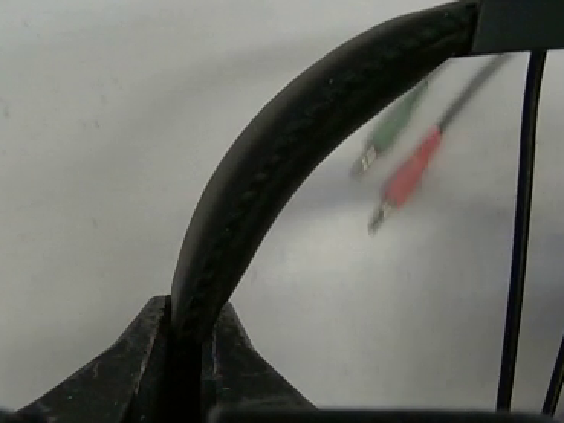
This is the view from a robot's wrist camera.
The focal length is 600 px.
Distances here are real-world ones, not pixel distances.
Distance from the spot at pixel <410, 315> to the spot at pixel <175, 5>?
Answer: 16.3 cm
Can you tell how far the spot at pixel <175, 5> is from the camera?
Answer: 25.9 cm
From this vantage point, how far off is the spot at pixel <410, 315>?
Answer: 24.2 cm
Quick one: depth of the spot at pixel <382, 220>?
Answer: 24.7 cm
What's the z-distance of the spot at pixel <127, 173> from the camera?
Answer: 25.0 cm
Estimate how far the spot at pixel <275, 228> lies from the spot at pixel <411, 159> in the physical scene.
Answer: 6.1 cm
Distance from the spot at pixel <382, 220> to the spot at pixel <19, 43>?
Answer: 17.5 cm
